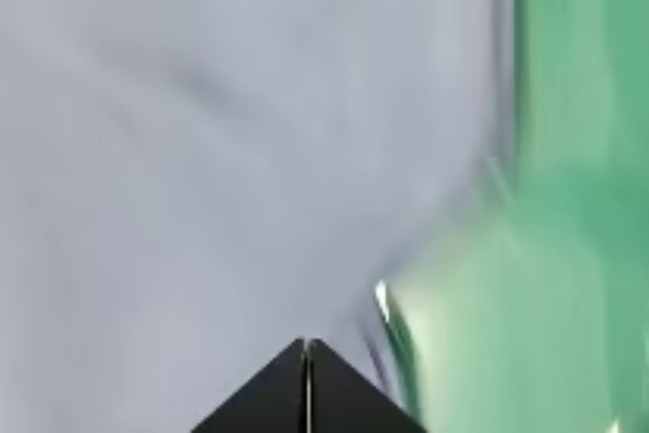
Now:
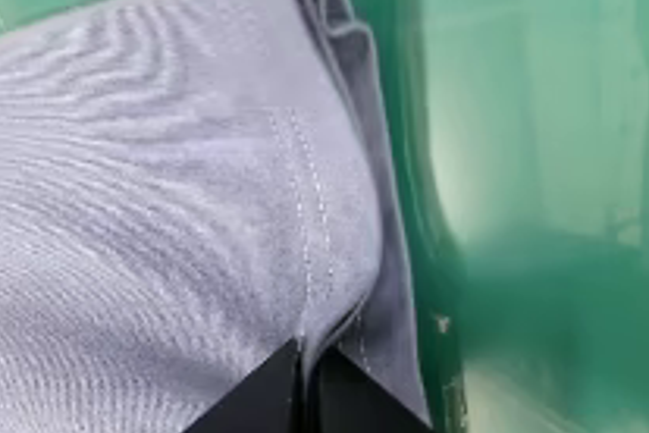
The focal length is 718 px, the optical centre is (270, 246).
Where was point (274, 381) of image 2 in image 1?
on the gripper
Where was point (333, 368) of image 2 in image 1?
on the gripper
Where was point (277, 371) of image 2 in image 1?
on the gripper
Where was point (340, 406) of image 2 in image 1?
on the gripper
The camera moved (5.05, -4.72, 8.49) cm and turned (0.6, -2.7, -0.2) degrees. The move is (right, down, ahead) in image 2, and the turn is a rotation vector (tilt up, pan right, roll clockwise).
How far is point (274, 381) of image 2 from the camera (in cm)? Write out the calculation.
In image 1: it moves with the camera, so can't triangulate
Depth by eye: about 13.7 cm
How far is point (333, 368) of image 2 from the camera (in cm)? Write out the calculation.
In image 1: it moves with the camera, so can't triangulate
Depth by eye: about 14.5 cm
